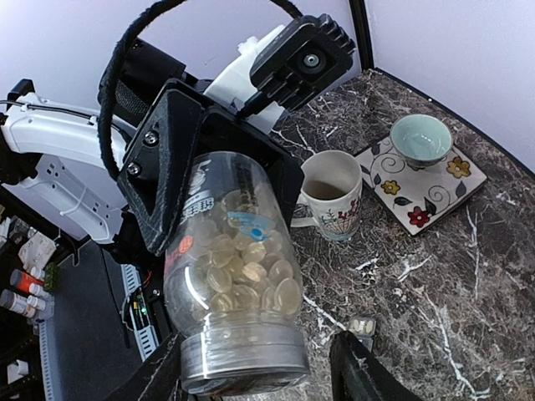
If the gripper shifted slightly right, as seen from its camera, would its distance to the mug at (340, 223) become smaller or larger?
smaller

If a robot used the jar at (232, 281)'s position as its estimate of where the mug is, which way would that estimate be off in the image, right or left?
left

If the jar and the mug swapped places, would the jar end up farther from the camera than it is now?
yes

